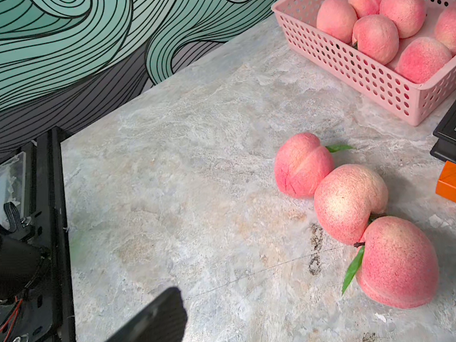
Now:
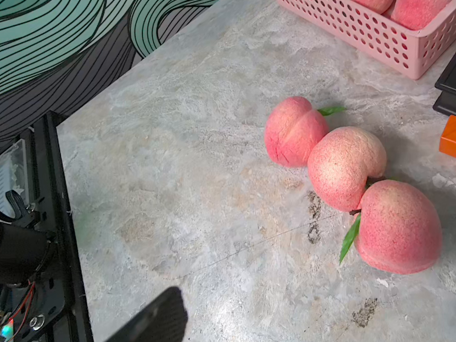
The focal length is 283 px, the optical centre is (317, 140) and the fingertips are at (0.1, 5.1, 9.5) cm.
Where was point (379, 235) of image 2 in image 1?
[382, 267]
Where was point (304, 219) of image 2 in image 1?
[305, 250]
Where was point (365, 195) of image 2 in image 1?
[369, 229]
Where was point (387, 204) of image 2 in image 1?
[390, 238]
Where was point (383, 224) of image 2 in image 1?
[386, 257]
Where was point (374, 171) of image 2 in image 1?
[377, 207]
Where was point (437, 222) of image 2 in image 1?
[435, 259]
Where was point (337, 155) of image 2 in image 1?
[344, 189]
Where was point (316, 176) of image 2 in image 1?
[323, 208]
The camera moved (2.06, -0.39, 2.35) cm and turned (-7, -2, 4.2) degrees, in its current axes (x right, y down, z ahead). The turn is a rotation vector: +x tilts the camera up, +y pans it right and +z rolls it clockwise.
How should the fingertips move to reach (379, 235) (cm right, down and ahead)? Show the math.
Match in image 1: (382, 267)
Lens distortion: small
With the camera's turn undone = (382, 267) rotated by (7, 2, -4.2) degrees = (397, 223)
Parallax in x = 397 - 379 = 18 px
Pixels from centre = 397 - 317 = 80 px
Depth = (focal length * move right - pixels from centre * move ahead) / parallax = (283 * 2.06 - 80 * 2.35) / 18 = (582.98 - 188) / 18 = 394.98 / 18 = 21.9 cm
Right of the camera ~ 4.8 cm
Down from the camera ~ 6.9 cm
Offset = (right, down, depth) - fingertips = (4.8, 6.9, 21.9) - (0.1, 5.1, 9.5) = (4.7, 1.8, 12.4) cm
Would closing now pinch that exact spot? no
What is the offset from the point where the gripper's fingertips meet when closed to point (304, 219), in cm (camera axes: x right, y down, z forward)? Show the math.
Match in image 1: (305, 250)
Lens distortion: small
With the camera's turn undone = (305, 250) rotated by (7, 2, -4.2) degrees = (322, 212)
Parallax in x = 322 - 304 = 18 px
Pixels from centre = 322 - 317 = 5 px
Depth = (focal length * move right - pixels from centre * move ahead) / parallax = (283 * 2.06 - 5 * 2.35) / 18 = (582.98 - 11.75) / 18 = 571.23 / 18 = 31.7 cm
Right of the camera ~ -1.5 cm
Down from the camera ~ 8.3 cm
Offset = (right, down, depth) - fingertips = (-1.5, 8.3, 31.7) - (0.1, 5.1, 9.5) = (-1.6, 3.2, 22.2) cm
Would closing now pinch that exact spot? no
